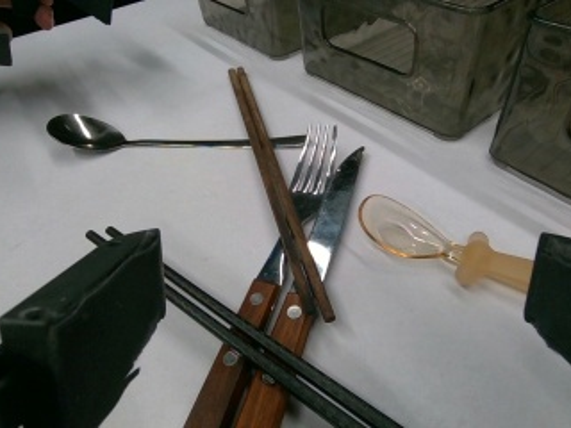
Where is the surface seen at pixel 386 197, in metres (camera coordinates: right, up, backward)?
(0.054, 0.009, -0.203)

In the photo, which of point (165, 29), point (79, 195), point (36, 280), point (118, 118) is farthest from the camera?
point (165, 29)

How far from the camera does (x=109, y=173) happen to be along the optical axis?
10.14 inches

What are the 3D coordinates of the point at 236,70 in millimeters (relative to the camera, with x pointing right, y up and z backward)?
(-42, 124, -337)

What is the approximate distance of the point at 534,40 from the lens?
0.529ft

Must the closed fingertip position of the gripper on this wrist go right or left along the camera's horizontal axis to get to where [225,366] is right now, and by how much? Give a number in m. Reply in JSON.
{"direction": "left", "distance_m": 0.037}

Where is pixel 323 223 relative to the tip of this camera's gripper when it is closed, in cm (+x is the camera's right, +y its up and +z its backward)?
(0.5, 0.4, -7.9)

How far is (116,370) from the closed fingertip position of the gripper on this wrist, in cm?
6.4

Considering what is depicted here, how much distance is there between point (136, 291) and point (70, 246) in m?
0.165

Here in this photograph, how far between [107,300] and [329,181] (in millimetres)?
161

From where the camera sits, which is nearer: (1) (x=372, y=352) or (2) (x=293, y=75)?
(1) (x=372, y=352)

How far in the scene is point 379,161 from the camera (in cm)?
22.6

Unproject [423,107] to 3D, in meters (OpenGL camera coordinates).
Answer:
(0.084, 0.065, -0.232)

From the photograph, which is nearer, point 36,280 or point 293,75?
point 36,280

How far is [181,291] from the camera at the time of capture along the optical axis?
0.180 meters

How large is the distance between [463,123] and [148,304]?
208mm

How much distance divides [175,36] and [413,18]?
29.4 cm

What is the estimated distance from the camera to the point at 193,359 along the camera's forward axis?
0.158m

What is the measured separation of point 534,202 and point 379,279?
9.2 centimetres

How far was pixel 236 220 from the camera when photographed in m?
0.210

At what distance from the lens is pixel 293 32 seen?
13.09 inches

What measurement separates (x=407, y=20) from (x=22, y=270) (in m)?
0.246

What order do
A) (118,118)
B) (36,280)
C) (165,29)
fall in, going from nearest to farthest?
1. (36,280)
2. (118,118)
3. (165,29)

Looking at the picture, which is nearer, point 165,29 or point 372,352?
point 372,352

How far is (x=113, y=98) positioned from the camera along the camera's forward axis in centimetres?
33.4

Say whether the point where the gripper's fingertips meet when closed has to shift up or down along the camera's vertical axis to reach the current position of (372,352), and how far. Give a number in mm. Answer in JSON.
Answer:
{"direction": "down", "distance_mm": 45}

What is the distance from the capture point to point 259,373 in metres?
0.140
